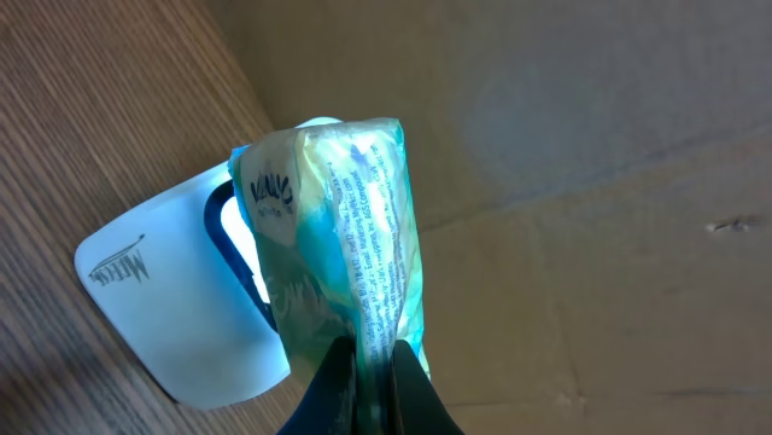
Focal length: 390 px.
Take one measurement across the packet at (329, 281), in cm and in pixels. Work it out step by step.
Physical size ≈ 4.2 cm
Opposite edges: (268, 290), (421, 269)
Apparent size = √((421 − 268)² + (290 − 269)²) = 154 px
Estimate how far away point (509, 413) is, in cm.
29.0
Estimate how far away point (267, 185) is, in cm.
9.2
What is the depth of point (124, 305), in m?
0.16
